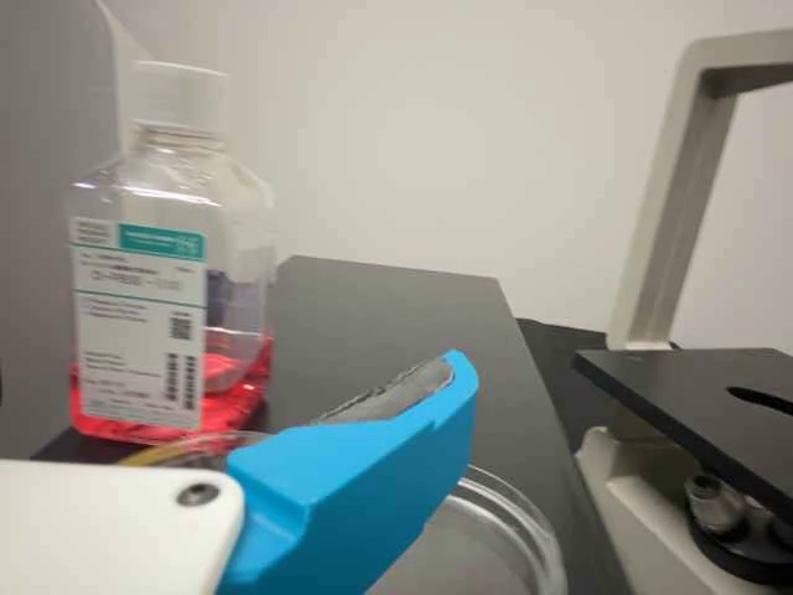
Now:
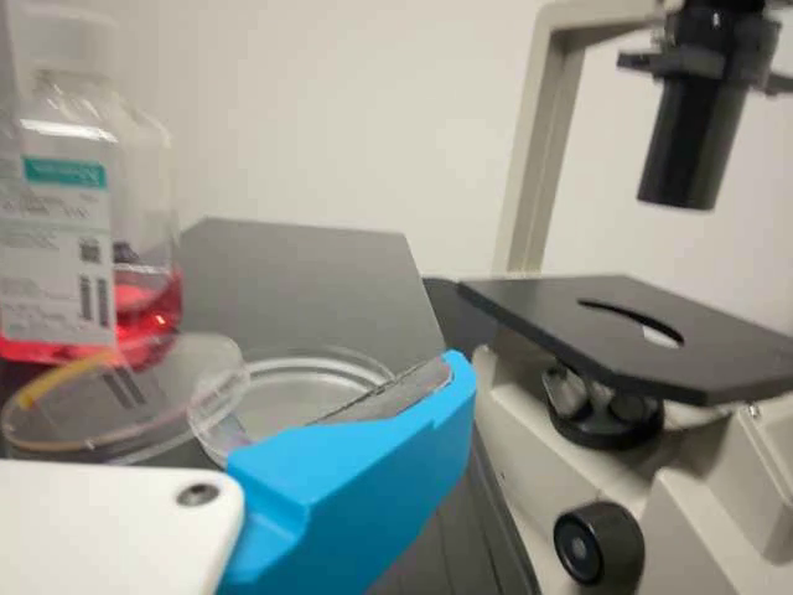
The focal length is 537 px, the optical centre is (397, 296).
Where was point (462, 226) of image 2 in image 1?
[552, 264]
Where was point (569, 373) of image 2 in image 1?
[723, 485]
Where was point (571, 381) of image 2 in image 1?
[726, 494]
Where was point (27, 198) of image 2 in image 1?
[119, 269]
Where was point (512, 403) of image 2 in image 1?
[634, 500]
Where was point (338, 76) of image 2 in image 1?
[430, 108]
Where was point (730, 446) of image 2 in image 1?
out of view
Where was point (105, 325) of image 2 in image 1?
[190, 406]
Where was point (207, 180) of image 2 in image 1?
[294, 210]
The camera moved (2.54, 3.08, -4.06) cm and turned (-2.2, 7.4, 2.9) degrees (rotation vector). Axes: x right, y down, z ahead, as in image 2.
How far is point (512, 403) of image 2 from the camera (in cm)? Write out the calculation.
Same point in image 1: (634, 500)
Lens distortion: small
Corrected for the turn = (634, 500) rotated by (2.2, -7.4, -2.9) degrees = (561, 458)
Parallax in y = 458 - 403 = 55 px
Pixels from centre = 458 - 296 = 162 px
Depth = (focal length * move down - pixels from centre * move ahead) / parallax = (537 * 3.08 - 162 * (-4.06)) / 55 = (1653.96 - (-657.72)) / 55 = 2311.68 / 55 = 42.0 cm
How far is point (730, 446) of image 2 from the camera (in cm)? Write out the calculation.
Same point in image 1: out of view, so can't triangulate
Depth: about 28.6 cm
